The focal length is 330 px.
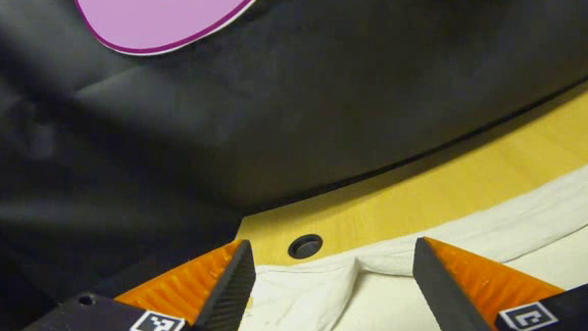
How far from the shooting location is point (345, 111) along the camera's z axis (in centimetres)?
43.5

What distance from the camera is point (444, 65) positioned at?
1.287 feet

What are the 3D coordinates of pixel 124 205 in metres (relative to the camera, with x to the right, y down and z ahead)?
(-0.292, 0.092, 0.510)

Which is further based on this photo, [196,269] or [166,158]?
[166,158]

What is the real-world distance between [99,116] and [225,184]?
23.0 centimetres

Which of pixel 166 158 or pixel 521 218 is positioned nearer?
pixel 521 218

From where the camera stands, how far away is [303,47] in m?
0.37

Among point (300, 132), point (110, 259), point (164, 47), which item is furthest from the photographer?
point (110, 259)

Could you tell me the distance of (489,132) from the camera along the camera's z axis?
0.47 m

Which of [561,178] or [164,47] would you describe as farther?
[164,47]

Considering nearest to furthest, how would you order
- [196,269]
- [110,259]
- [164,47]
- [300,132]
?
[196,269]
[164,47]
[300,132]
[110,259]

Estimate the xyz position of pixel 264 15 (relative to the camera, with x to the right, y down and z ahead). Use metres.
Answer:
(-0.038, -0.195, 0.343)

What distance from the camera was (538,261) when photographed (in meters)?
0.23

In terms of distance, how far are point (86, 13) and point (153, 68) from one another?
5.27 inches

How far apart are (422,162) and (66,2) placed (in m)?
0.60

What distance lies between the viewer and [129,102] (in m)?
0.40

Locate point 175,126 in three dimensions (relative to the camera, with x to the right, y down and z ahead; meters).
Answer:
(-0.168, -0.056, 0.436)

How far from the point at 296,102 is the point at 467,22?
0.874ft

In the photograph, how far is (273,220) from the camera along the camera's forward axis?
558 mm

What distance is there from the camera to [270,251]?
476mm

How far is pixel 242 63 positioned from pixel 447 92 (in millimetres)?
290

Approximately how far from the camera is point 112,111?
41.1cm

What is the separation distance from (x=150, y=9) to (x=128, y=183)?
313 mm
